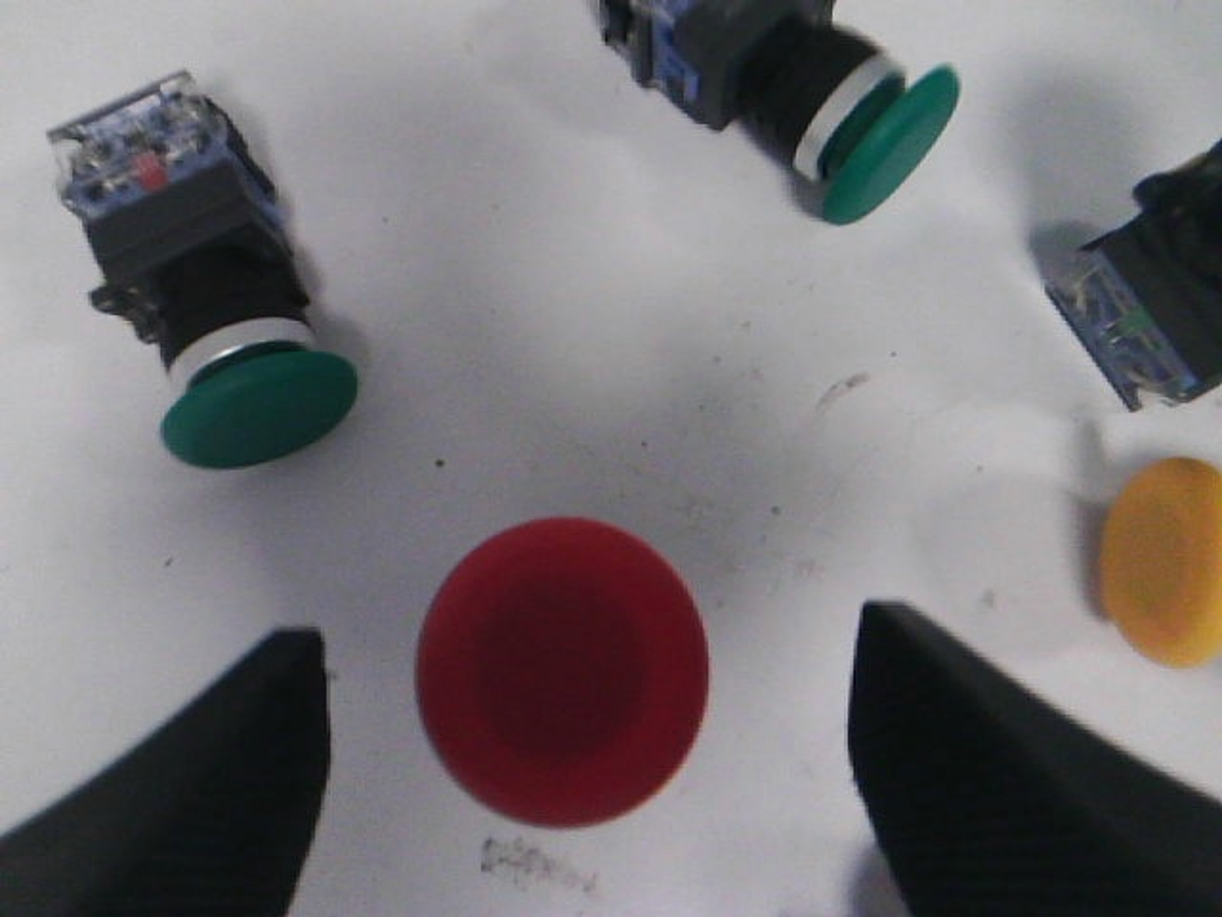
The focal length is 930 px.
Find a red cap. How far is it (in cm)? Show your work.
Location: (564, 669)
Endpoints: (562, 518), (562, 826)
Apparent size = 826 - 518 = 308 px
Real size ≈ 4.1 cm
Distance = focal length × real size / apparent size = 930 × 4.1 / 308 = 12.4 cm
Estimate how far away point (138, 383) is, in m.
0.206
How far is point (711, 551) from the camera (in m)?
0.203
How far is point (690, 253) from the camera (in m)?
0.225
